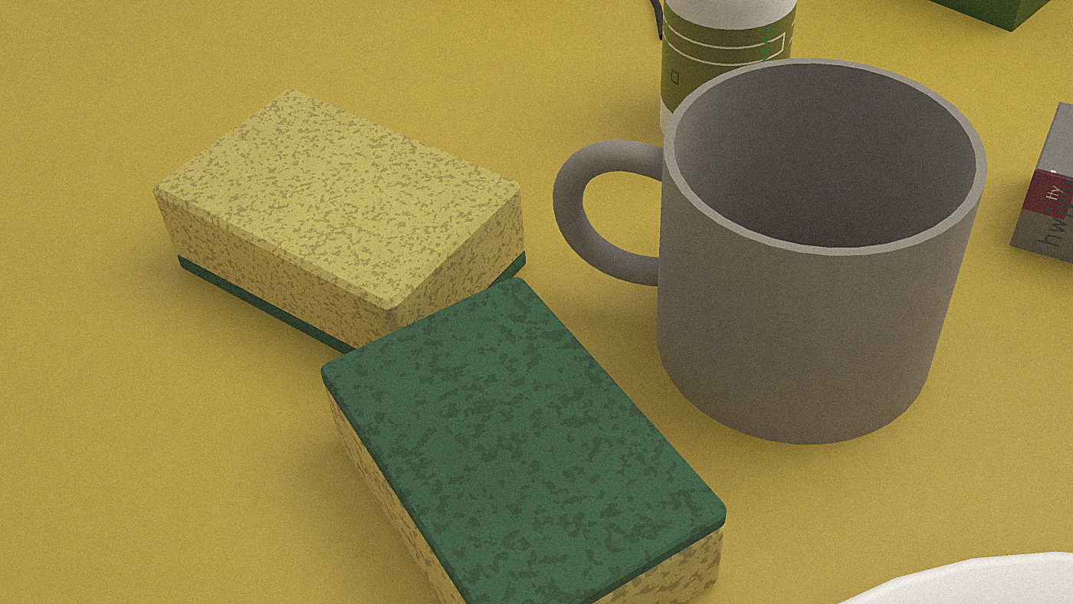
The mug at pixel (803, 183) sits 39.2 cm from the camera.
As far as I can tell, the sponge at pixel (340, 221) is 38.0 cm from the camera.
Pixel (1046, 167) lies at roughly 38.6 cm from the camera.
Between pixel (677, 115) and pixel (11, 278), the one closer to the camera is pixel (677, 115).
Measured in 3D, the distance from the mug at pixel (803, 183) to the sponge at pixel (340, 221) is 15.8 cm.
